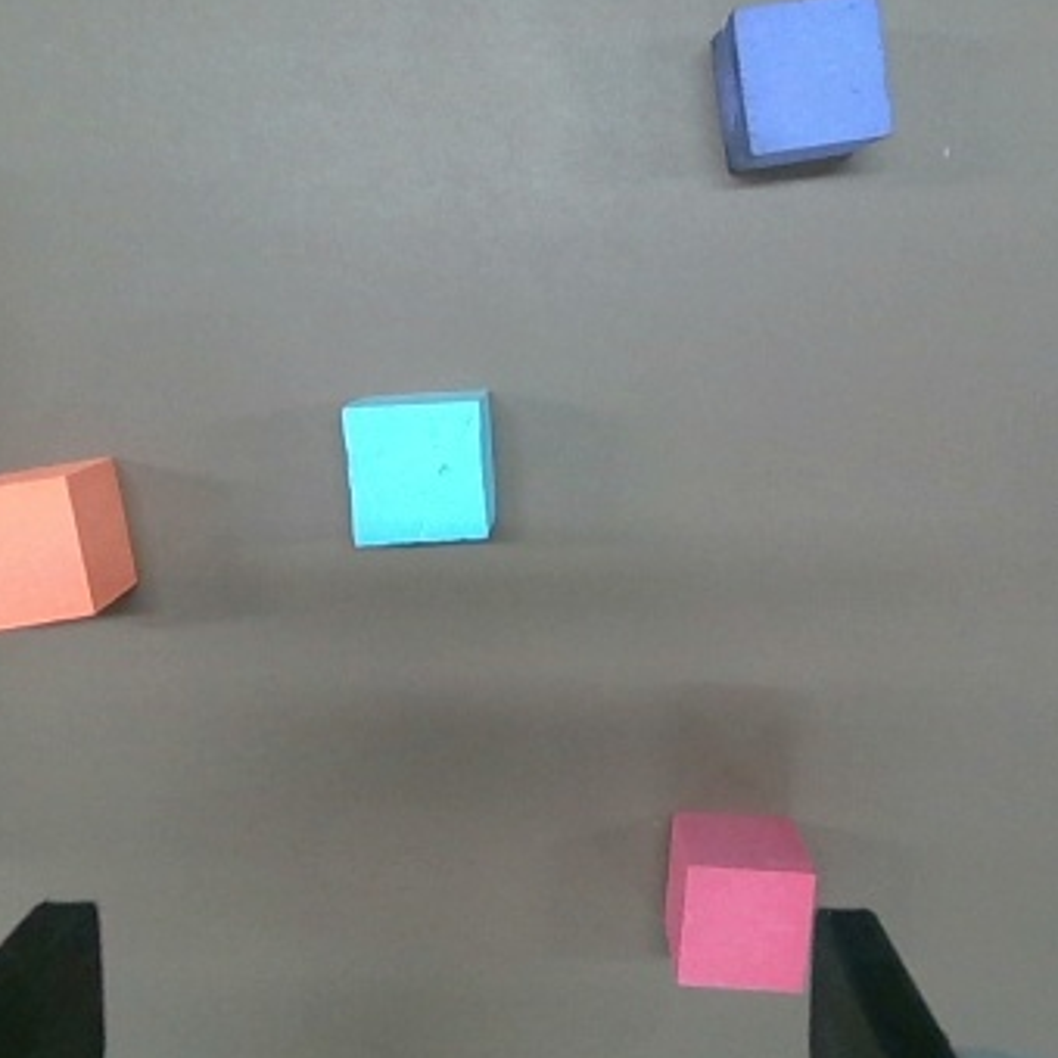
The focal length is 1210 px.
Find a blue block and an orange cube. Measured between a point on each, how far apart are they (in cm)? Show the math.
Blue block: pixel (801, 63), depth ≈ 48.7 cm
Orange cube: pixel (35, 543), depth ≈ 51.3 cm
Gap in the image plane ≈ 37.6 cm
Depth gap = 51.3 − 48.7 = 2.6 cm
Distance = √(gap in the image plane² + depth gap²) = √(37.6² + 2.6²) = 37.7 cm
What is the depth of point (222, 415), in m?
0.566
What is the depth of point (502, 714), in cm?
58.9
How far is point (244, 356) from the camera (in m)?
0.562
